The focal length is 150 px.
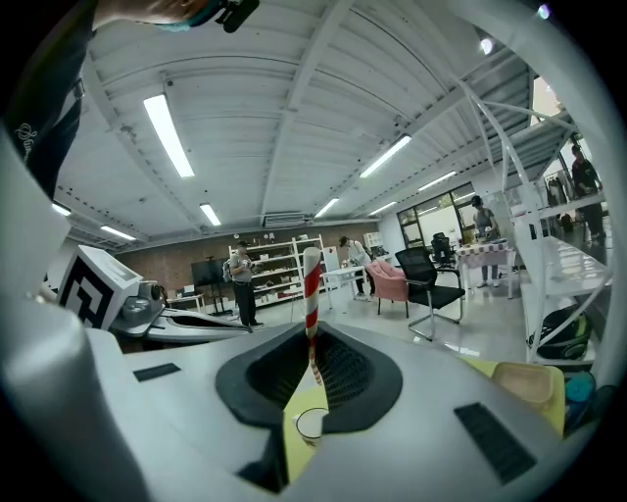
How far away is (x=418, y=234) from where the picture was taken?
4.421 meters

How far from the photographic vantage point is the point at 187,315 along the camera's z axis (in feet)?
0.430

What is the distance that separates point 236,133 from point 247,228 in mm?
3544

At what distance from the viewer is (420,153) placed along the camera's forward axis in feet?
8.276

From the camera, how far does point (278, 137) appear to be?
167.9 centimetres

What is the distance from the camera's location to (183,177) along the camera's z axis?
1.952 meters

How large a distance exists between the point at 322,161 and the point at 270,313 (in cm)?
369.0

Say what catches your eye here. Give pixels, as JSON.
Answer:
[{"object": "cup", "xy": [311, 426]}, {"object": "red-and-white straw", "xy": [311, 285]}]

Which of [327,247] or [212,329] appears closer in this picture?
[212,329]

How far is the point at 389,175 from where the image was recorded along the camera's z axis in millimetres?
3506

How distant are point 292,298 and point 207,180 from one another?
3836 millimetres

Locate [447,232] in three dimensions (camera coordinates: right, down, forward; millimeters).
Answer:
(4553, -553, 3926)

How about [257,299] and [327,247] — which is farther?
[327,247]

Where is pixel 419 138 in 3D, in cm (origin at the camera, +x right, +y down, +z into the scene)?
(208.0, -213.9, 206.5)

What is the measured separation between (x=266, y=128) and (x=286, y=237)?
3681 mm

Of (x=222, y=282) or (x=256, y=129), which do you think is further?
(x=222, y=282)

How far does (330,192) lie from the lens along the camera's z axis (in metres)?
4.032

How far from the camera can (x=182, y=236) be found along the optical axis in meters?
3.909
